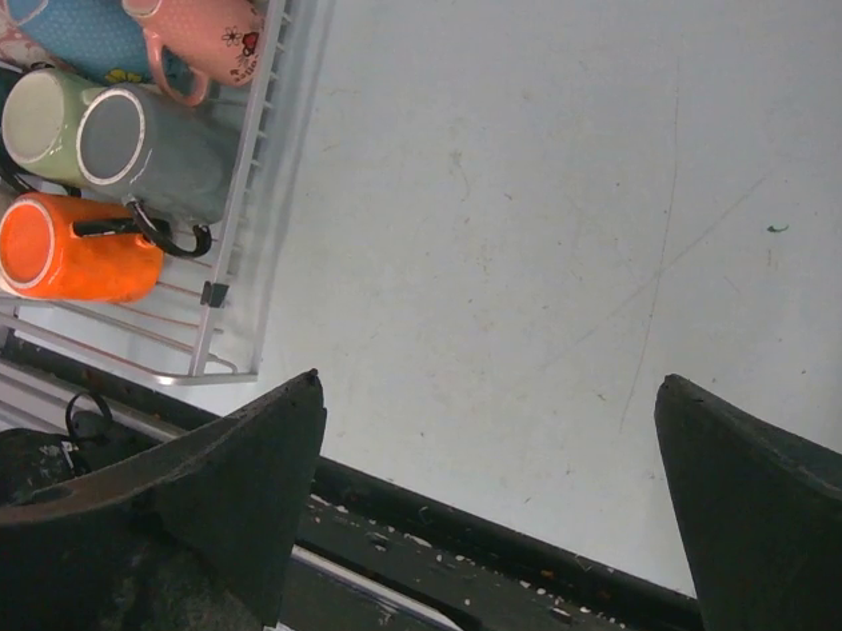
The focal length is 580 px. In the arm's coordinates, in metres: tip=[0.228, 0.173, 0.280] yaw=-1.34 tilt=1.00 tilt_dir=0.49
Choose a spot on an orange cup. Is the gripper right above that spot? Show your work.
Orange cup: pixel (63, 266)
Where the gripper would land: (636, 363)
Gap right in the picture ~ -0.406 m
Gap up in the picture ~ 0.074 m
Picture right, in the arm's axes = (cos(yaw), sin(yaw)) = (cos(-1.34), sin(-1.34)) = (0.229, -0.973)
Picture up, in the arm's axes = (-sin(yaw), cos(yaw)) = (0.973, 0.229)
Move = gap right * picture right + gap up * picture up = -0.406 * (0.229, -0.973) + 0.074 * (0.973, 0.229) = (-0.021, 0.412) m
New position = tip + move = (0.228, 0.173) + (-0.021, 0.412) = (0.207, 0.585) m
Length of the move = sqrt((-0.021)**2 + 0.412**2) = 0.413 m
Lined up (within 0.02 m)? 0.413 >= 0.02, so no
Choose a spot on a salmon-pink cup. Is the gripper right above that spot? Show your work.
Salmon-pink cup: pixel (208, 30)
Where the gripper would land: (636, 363)
Gap right in the picture ~ -0.291 m
Gap up in the picture ~ 0.247 m
Picture right, in the arm's axes = (cos(yaw), sin(yaw)) = (cos(-1.34), sin(-1.34)) = (0.229, -0.973)
Picture up, in the arm's axes = (-sin(yaw), cos(yaw)) = (0.973, 0.229)
Move = gap right * picture right + gap up * picture up = -0.291 * (0.229, -0.973) + 0.247 * (0.973, 0.229) = (0.174, 0.340) m
New position = tip + move = (0.228, 0.173) + (0.174, 0.340) = (0.402, 0.513) m
Length of the move = sqrt(0.174**2 + 0.340**2) = 0.382 m
Lined up (within 0.02 m)? 0.382 >= 0.02, so no
